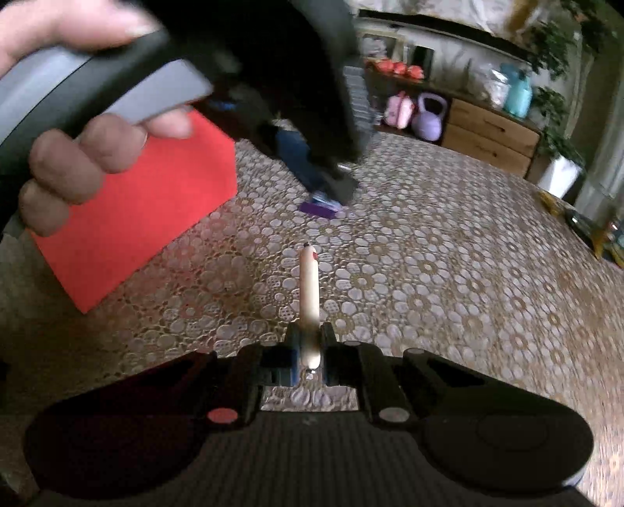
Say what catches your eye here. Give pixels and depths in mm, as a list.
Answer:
- cream-coloured sausage stick [307, 295]: 120 mm
- purple candy [317, 208]: 191 mm

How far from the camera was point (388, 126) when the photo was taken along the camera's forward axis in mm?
1507

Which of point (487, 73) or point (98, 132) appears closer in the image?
point (98, 132)

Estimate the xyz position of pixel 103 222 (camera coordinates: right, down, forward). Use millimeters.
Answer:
(-152, -28, 177)

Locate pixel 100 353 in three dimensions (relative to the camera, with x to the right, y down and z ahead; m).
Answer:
(-0.152, 0.068, 0.166)

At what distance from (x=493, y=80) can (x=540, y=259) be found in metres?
1.353

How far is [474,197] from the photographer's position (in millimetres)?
354

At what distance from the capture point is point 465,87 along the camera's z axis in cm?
135.5

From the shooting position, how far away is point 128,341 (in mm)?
177

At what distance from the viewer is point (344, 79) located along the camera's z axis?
0.265 ft

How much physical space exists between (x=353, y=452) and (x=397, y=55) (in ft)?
6.476

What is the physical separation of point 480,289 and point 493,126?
139.0 cm

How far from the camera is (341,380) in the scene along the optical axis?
8.9cm

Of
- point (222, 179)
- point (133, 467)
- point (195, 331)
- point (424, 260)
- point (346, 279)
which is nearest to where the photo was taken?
point (133, 467)

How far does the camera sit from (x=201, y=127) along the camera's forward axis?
224mm

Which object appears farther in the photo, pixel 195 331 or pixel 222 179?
pixel 222 179

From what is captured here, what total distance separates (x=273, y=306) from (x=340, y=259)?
0.246 feet

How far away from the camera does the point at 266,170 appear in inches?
14.24
